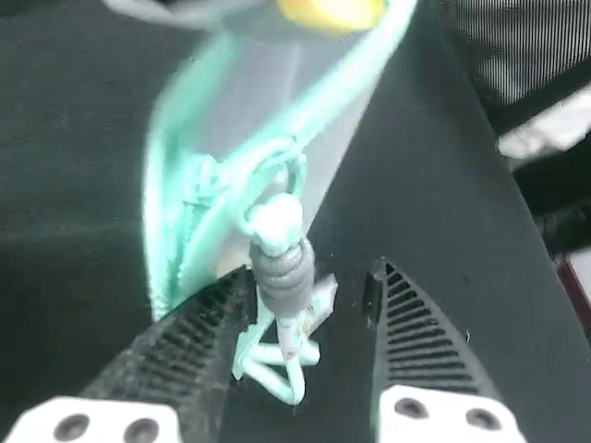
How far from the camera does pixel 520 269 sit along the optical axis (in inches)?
16.61

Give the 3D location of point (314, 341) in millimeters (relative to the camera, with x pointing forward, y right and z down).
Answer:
(299, 17, 90)

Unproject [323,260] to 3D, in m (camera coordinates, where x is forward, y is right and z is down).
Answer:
(0.327, 0.026, 0.036)

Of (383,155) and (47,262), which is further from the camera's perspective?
(383,155)

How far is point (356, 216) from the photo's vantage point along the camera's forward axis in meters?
0.36

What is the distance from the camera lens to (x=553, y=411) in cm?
38.0

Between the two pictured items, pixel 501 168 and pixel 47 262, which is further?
pixel 501 168

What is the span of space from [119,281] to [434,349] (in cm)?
21.1

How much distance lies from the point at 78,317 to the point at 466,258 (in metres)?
0.33

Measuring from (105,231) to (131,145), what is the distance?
63mm

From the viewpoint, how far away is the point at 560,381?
39.6 cm

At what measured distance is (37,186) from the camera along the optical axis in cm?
25.5

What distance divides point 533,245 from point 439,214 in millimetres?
127

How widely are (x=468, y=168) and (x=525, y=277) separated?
0.12 meters

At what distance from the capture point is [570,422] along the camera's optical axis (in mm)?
385

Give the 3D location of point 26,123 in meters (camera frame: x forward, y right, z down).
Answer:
(0.264, -0.165, -0.058)

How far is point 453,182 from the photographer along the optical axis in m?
0.42

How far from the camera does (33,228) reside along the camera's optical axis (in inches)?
9.73

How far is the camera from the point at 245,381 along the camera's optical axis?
27.0 centimetres

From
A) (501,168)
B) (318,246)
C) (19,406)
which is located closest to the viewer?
(19,406)

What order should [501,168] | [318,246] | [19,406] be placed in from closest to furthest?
[19,406]
[318,246]
[501,168]

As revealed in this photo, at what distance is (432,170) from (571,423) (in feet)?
0.88
